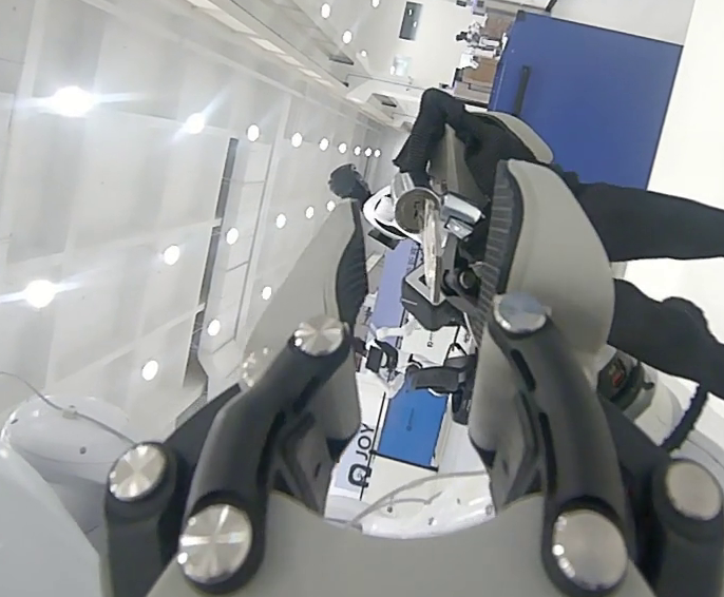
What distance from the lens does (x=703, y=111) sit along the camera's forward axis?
53.5 cm

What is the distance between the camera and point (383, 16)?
5007 mm

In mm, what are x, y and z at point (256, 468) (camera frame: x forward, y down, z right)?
(76, 23, -14)

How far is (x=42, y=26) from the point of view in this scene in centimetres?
296.5

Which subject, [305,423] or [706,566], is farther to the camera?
[305,423]

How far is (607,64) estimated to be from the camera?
108.4 cm

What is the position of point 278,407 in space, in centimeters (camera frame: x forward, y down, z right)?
(8.3, 1.6, -1.3)

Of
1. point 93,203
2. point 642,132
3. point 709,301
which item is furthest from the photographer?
point 93,203

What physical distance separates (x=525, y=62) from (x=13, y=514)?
120.6 centimetres

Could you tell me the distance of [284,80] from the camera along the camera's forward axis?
18.217 feet

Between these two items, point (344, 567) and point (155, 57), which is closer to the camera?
point (344, 567)

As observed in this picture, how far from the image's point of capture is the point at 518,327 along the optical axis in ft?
0.288

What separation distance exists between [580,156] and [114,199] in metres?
3.861

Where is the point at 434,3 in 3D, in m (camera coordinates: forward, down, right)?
(4.760, -3.021, 0.758)

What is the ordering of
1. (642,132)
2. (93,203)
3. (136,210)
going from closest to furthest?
(642,132), (93,203), (136,210)

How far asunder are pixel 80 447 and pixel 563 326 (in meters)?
0.475

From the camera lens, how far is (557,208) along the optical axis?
10.3 centimetres

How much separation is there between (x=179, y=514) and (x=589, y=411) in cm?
6.1

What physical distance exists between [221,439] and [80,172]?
4.196 meters

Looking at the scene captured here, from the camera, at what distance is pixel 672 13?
83.70 inches

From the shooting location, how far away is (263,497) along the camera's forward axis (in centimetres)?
7.3

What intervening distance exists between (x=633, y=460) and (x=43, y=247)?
4.222 m

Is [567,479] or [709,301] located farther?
[709,301]
